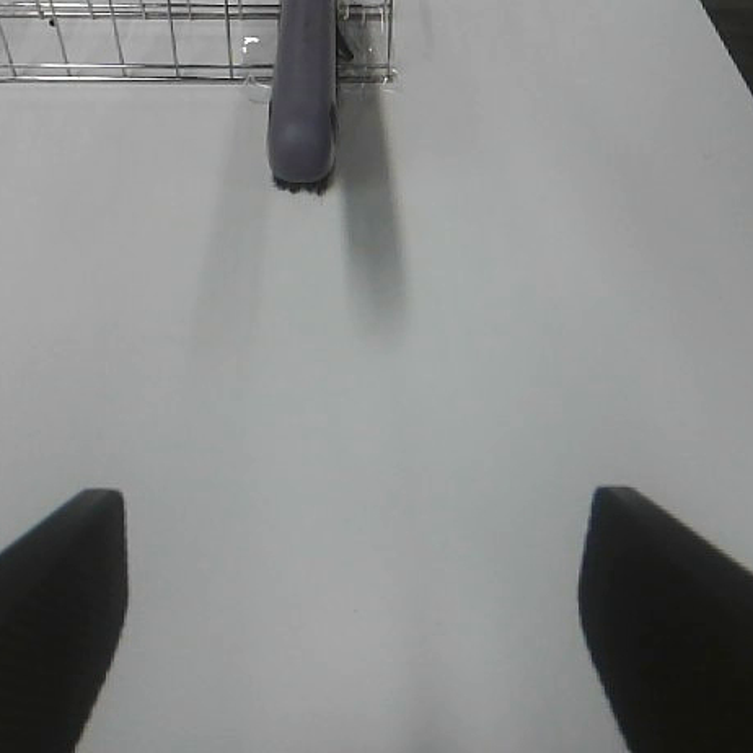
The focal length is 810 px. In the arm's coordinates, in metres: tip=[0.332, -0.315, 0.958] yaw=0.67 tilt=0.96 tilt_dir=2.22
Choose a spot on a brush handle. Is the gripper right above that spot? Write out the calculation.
Brush handle: pixel (300, 134)
Going straight down, the gripper lands at: (325, 751)
Error right in the image ≈ -0.015 m
Error up in the image ≈ 0.248 m
Image right, in the arm's axes = (cos(yaw), sin(yaw)) = (cos(0.67), sin(0.67)) = (0.784, 0.621)
Image up, in the arm's axes = (-sin(yaw), cos(yaw)) = (-0.621, 0.784)
Move = error right * image right + error up * image up = -0.015 * (0.784, 0.621) + 0.248 * (-0.621, 0.784) = (-0.166, 0.185) m
Goal = tip + move = (0.332, -0.315) + (-0.166, 0.185) = (0.166, -0.130) m
Length of the move = sqrt((-0.166)^2 + 0.185^2) = 0.249 m
Lined up (within 0.02 m)? 0.249 >= 0.02, so no
